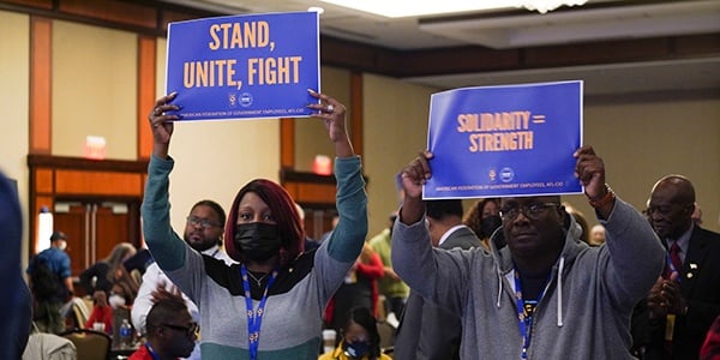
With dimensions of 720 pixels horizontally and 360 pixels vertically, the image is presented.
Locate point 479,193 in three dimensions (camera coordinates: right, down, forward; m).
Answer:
(0.34, 0.04, 3.73)

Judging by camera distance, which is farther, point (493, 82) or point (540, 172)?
point (493, 82)

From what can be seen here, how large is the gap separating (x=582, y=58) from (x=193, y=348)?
46.6 feet

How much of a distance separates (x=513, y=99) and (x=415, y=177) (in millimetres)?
364

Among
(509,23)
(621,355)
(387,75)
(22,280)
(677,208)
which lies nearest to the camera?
(22,280)

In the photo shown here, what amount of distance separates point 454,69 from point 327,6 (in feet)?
16.3

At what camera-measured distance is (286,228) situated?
3908 mm

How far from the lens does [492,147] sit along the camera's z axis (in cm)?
375

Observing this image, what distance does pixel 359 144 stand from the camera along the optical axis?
19.3 meters

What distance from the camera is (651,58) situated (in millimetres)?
18453

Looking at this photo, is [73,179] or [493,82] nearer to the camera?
[73,179]

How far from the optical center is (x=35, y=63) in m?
13.8

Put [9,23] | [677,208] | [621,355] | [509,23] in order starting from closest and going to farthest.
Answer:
1. [621,355]
2. [677,208]
3. [9,23]
4. [509,23]

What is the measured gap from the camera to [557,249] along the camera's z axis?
366 cm

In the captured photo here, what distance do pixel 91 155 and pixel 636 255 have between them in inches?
460

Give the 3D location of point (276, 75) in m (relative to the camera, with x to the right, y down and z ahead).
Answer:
(-0.25, -0.32, 3.91)

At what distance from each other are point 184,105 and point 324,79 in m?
14.4

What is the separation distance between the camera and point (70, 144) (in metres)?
14.2

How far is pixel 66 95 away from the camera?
14.2 m

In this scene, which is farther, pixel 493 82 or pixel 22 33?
pixel 493 82

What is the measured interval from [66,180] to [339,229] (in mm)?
10786

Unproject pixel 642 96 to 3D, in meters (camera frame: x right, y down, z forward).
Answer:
(4.80, -1.42, 22.00)

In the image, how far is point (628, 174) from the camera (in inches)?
875
